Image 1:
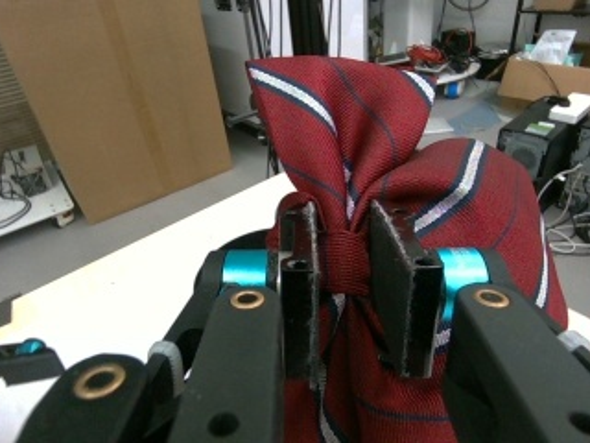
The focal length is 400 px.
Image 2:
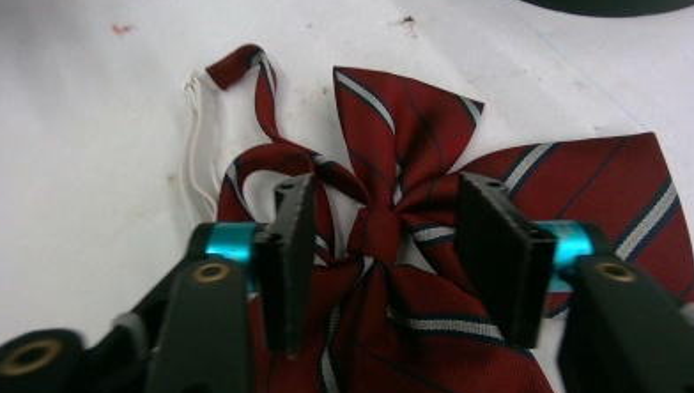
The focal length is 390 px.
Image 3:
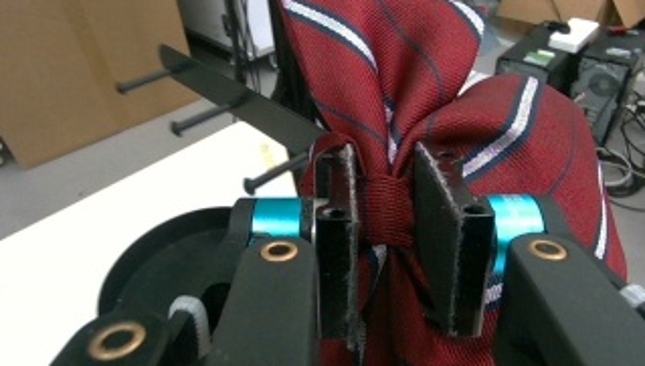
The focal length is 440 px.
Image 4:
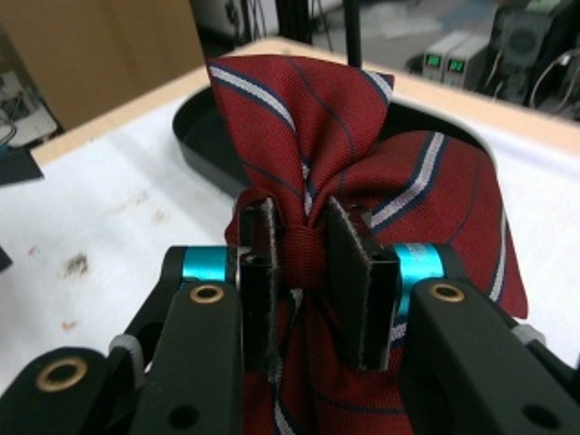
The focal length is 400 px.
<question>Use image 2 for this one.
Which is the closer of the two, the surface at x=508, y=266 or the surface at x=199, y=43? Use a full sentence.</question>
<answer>Checking the surface at x=508, y=266 against the surface at x=199, y=43, the one with less depth is the surface at x=508, y=266.</answer>
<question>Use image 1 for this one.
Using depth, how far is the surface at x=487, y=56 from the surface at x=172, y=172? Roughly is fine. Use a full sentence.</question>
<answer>The Euclidean distance from the surface at x=487, y=56 to the surface at x=172, y=172 measures 2.3 meters.</answer>
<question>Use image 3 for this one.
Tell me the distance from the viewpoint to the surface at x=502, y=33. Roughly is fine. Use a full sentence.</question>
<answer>From the lens, the surface at x=502, y=33 is about 2.4 meters away.</answer>
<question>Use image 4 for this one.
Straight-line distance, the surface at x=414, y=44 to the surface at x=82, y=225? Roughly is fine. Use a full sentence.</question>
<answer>Between the surface at x=414, y=44 and the surface at x=82, y=225, the distance is 2.1 meters.</answer>
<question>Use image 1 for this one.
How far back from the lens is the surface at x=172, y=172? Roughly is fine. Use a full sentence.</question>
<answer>The depth of the surface at x=172, y=172 is 1.9 meters.</answer>
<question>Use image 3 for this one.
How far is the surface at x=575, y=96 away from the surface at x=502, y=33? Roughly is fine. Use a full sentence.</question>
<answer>The distance of the surface at x=575, y=96 from the surface at x=502, y=33 is about 1.1 meters.</answer>
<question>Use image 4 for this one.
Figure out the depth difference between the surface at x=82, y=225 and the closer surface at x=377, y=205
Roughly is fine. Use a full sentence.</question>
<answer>Relative to the camera, the surface at x=82, y=225 is deeper than the surface at x=377, y=205 by 0.2 meters.</answer>
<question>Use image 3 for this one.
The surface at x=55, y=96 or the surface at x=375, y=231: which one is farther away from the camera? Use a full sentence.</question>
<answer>Between the surface at x=55, y=96 and the surface at x=375, y=231, the more distant from the lens is the surface at x=55, y=96.</answer>
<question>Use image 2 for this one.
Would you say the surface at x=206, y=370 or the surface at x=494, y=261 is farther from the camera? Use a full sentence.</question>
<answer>Out of the surface at x=206, y=370 and the surface at x=494, y=261, the one further from the camera is the surface at x=494, y=261.</answer>
